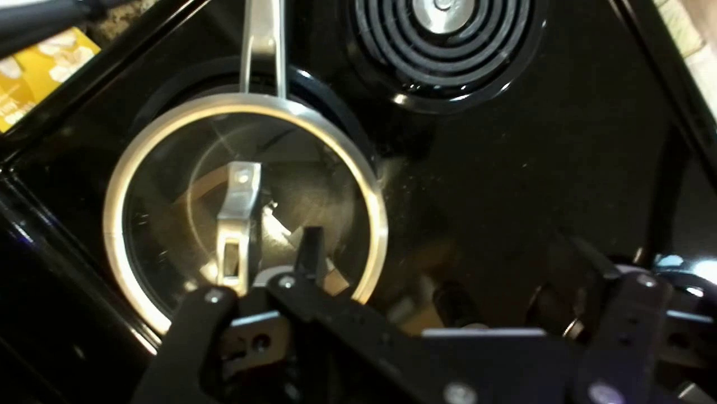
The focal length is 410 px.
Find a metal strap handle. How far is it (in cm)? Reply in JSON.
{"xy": [265, 34], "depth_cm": 25.4}
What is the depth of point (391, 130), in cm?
38.3
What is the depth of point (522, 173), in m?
0.40
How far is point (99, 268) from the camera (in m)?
0.39
